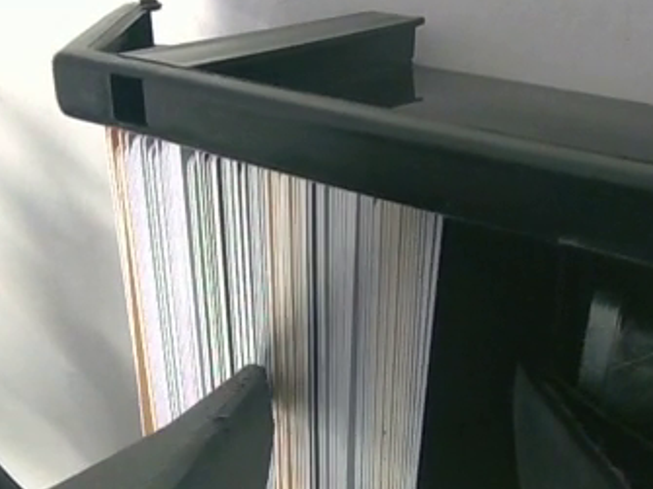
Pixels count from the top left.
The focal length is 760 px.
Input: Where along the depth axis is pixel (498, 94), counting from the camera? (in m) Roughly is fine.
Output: 0.14 m
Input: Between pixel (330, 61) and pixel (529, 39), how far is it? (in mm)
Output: 44 mm
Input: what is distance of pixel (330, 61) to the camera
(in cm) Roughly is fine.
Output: 14 cm
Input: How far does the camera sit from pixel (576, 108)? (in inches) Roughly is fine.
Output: 5 in
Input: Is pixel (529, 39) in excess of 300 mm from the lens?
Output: No
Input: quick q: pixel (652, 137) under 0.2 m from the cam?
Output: Yes
